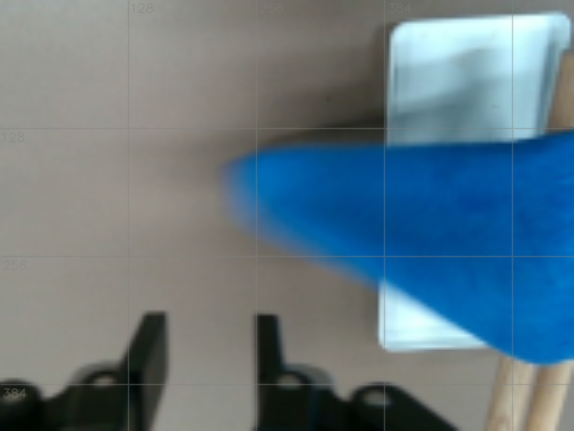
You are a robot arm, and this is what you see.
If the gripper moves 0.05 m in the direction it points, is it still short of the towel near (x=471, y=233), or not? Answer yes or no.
yes
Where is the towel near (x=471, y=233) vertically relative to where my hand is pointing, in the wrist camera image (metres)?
0.029 m up
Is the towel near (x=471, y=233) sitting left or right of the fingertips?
right
